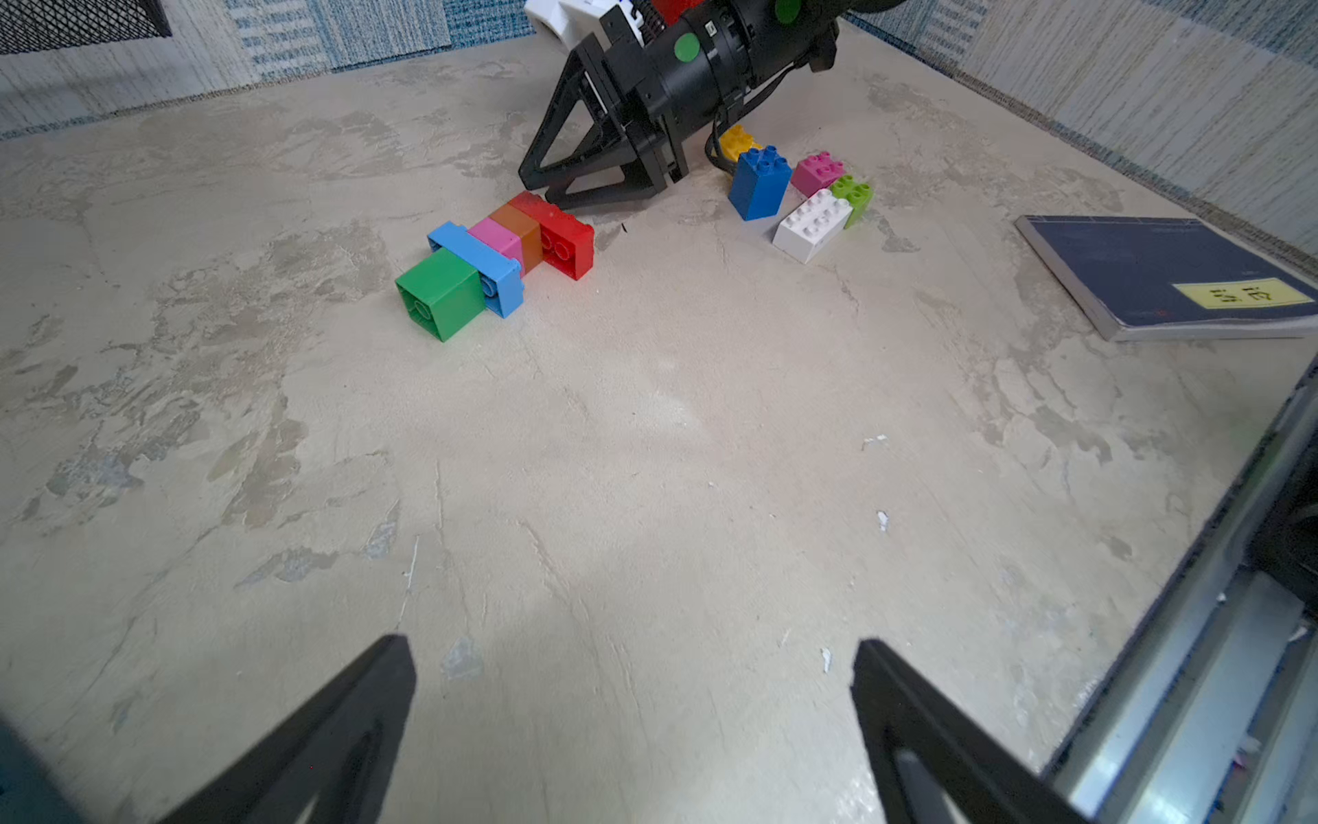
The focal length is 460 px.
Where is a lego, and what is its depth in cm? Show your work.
Location: (762, 176)
Endpoints: (734, 174), (785, 191)
Size in pixels = sqrt((785 - 734)^2 + (191 - 174)^2) = 54 px
Actual size ≈ 4.2 cm
Distance from the camera = focal length * actual size / size in pixels = 460 * 4.2 / 54 = 35.8 cm
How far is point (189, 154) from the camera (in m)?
0.376
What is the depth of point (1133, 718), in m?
0.208
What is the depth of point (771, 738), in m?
0.195
